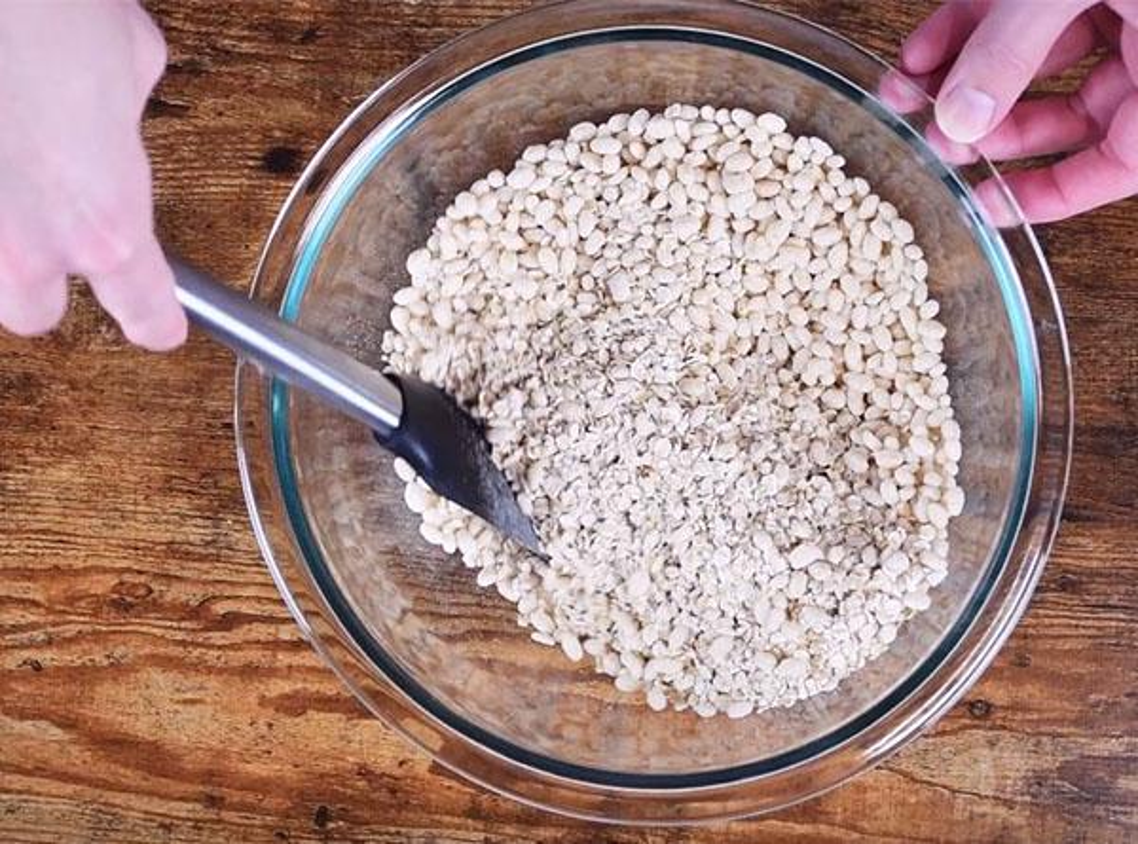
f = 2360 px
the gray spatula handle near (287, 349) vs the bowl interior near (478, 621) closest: The gray spatula handle
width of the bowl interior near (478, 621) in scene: 24.8 centimeters
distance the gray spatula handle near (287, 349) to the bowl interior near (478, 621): 15.0 centimeters
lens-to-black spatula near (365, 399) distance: 70.7 centimeters
